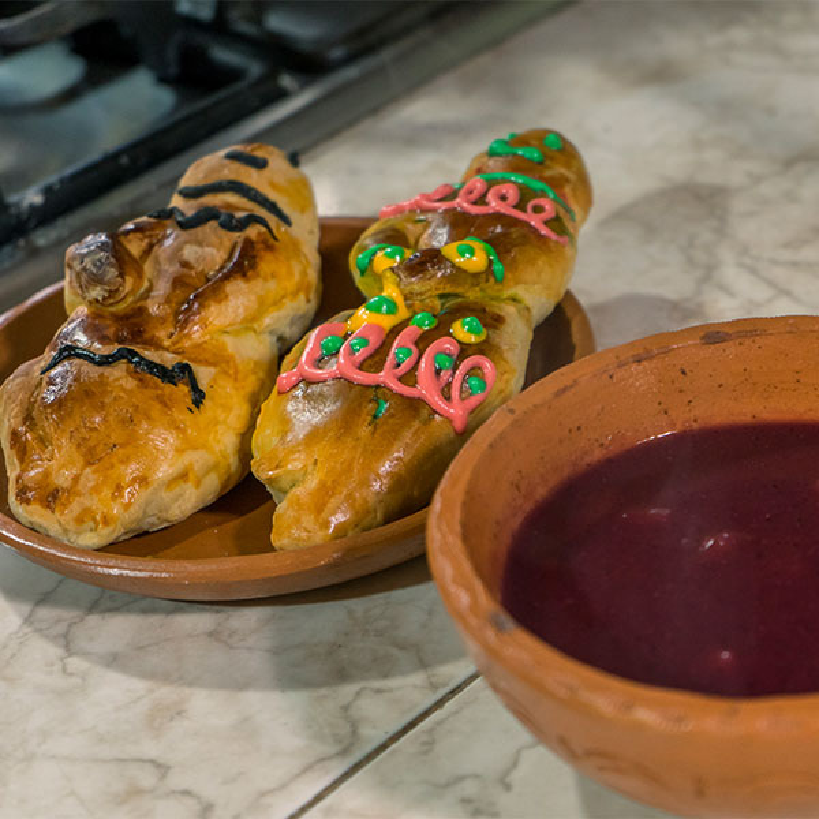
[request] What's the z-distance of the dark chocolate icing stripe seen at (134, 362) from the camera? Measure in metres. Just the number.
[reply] 0.534
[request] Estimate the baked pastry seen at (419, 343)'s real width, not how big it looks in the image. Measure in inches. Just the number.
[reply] 2.5
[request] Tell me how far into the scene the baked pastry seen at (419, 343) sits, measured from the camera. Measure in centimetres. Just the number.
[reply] 52.1
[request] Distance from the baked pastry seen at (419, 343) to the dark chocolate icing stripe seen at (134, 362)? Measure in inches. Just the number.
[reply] 3.5
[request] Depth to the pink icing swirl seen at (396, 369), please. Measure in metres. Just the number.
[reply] 0.513
